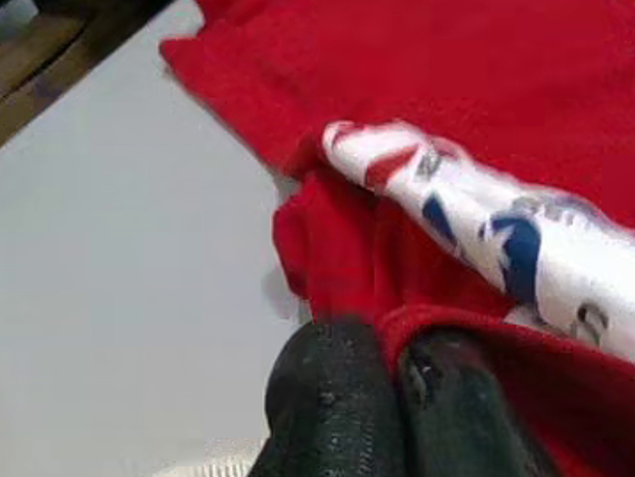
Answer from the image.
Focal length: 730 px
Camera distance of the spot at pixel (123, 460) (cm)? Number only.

25.0

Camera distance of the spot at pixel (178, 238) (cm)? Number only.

33.8

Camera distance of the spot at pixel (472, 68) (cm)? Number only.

30.7

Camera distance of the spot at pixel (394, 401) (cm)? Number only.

7.3

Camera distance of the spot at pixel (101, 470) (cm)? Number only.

25.0

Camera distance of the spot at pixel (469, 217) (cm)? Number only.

17.7

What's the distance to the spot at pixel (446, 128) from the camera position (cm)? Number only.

28.3

